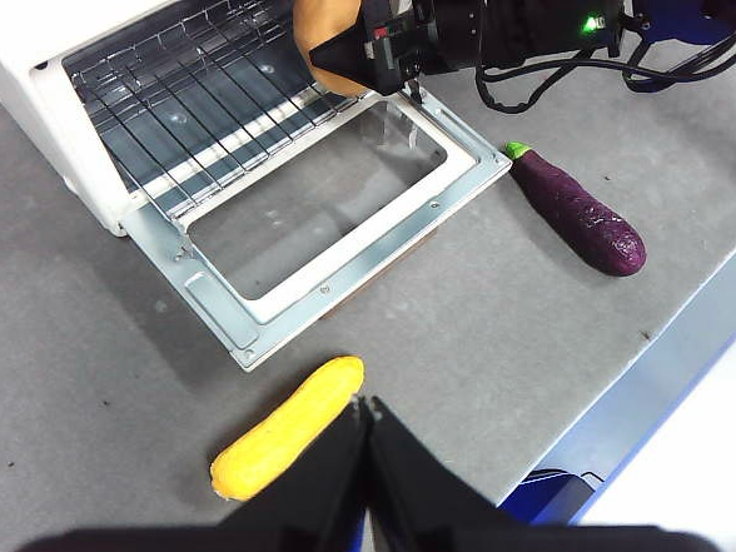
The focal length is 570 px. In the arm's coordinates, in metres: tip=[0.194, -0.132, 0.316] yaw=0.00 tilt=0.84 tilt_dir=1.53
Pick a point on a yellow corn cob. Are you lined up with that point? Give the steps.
Yellow corn cob: pixel (286, 427)
Going straight down, the gripper lands at: (351, 551)
Offset right in the picture ≈ -0.046 m
Offset up in the picture ≈ 0.075 m
Picture right, in the arm's axes = (cos(yaw), sin(yaw)) = (cos(0.00), sin(0.00)) = (1.000, 0.000)
Picture up, in the arm's axes = (-sin(yaw), cos(yaw)) = (0.000, 1.000)
Move = offset right · picture right + offset up · picture up = -0.046 · (1.000, 0.000) + 0.075 · (0.000, 1.000) = (-0.046, 0.075) m
Target = tip + move = (0.194, -0.132) + (-0.046, 0.075) = (0.148, -0.057) m
Distance to move = √((-0.046)² + 0.075²) = 0.088 m
Lined up (within 0.02 m)? 0.088 ≥ 0.02, so no
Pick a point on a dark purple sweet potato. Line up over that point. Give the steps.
Dark purple sweet potato: pixel (578, 213)
Going straight down, the gripper lands at: (351, 551)
Offset right in the picture ≈ 0.194 m
Offset up in the picture ≈ 0.263 m
Picture right, in the arm's axes = (cos(yaw), sin(yaw)) = (cos(0.00), sin(0.00)) = (1.000, 0.000)
Picture up, in the arm's axes = (-sin(yaw), cos(yaw)) = (0.000, 1.000)
Move = offset right · picture right + offset up · picture up = 0.194 · (1.000, 0.000) + 0.263 · (0.000, 1.000) = (0.194, 0.263) m
Target = tip + move = (0.194, -0.132) + (0.194, 0.263) = (0.388, 0.131) m
Distance to move = √(0.194² + 0.263²) = 0.327 m
Lined up before moving (within 0.02 m)? 0.327 ≥ 0.02, so no
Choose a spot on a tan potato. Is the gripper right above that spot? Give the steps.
Tan potato: pixel (322, 38)
Going straight down, the gripper lands at: (351, 551)
Offset right in the picture ≈ -0.025 m
Offset up in the picture ≈ 0.337 m
Picture right, in the arm's axes = (cos(yaw), sin(yaw)) = (cos(0.00), sin(0.00)) = (1.000, 0.000)
Picture up, in the arm's axes = (-sin(yaw), cos(yaw)) = (0.000, 1.000)
Move = offset right · picture right + offset up · picture up = -0.025 · (1.000, 0.000) + 0.337 · (0.000, 1.000) = (-0.025, 0.337) m
Target = tip + move = (0.194, -0.132) + (-0.025, 0.337) = (0.169, 0.205) m
Distance to move = √((-0.025)² + 0.337²) = 0.338 m
Lined up (within 0.02 m)? 0.338 ≥ 0.02, so no
